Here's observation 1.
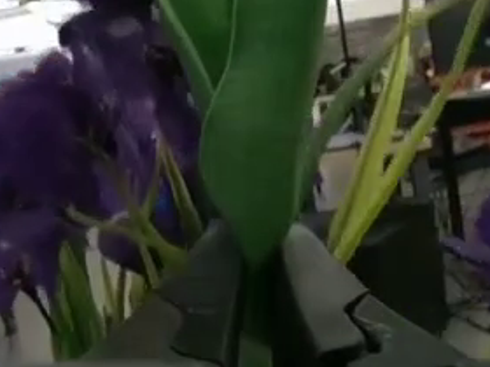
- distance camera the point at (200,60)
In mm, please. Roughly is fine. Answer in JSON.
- {"answer_mm": 110}
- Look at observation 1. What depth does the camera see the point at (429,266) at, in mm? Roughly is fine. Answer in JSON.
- {"answer_mm": 2628}
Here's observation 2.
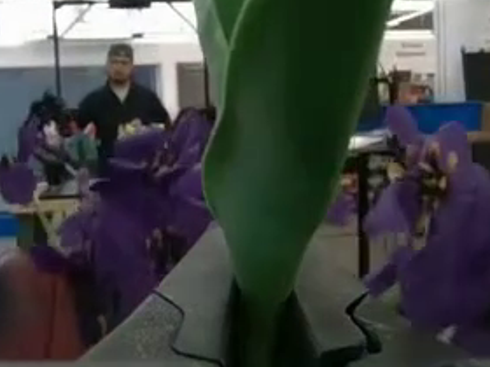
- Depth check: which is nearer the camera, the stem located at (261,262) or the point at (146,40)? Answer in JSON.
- {"answer": "stem located at (261,262)"}
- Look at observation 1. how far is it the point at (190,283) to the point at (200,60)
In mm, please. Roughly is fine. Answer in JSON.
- {"answer_mm": 50}
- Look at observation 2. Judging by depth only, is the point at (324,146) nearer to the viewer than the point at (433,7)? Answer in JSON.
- {"answer": true}
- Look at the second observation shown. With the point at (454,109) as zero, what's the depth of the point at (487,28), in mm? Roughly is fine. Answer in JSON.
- {"answer_mm": 1384}
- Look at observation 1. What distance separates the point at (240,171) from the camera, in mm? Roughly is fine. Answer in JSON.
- {"answer_mm": 97}
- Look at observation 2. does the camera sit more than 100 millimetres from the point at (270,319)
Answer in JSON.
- {"answer": false}
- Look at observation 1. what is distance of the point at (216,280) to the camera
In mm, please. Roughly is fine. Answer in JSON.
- {"answer_mm": 79}
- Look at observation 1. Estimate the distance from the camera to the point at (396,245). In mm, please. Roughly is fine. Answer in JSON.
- {"answer_mm": 2391}
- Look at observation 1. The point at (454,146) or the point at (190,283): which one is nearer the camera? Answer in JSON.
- {"answer": "point at (190,283)"}
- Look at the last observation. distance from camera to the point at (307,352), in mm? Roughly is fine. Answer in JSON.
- {"answer_mm": 69}
